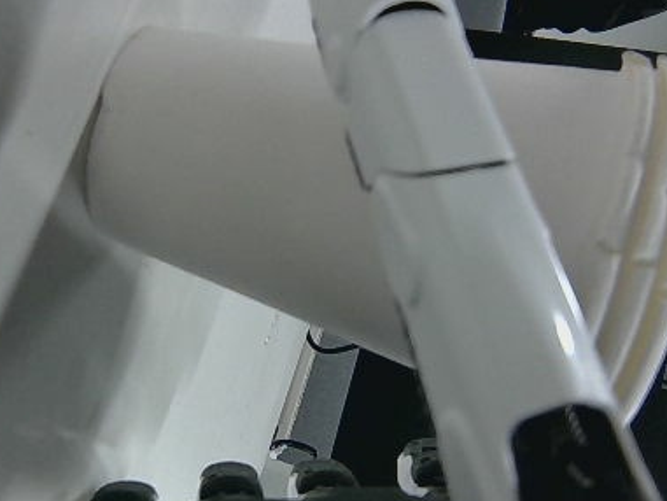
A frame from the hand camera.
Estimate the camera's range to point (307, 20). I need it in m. 0.328 metres.
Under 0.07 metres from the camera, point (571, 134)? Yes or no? No.
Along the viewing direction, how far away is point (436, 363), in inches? 3.7 inches.
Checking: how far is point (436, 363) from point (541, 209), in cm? 5.2 centimetres.
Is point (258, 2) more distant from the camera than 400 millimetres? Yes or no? No.
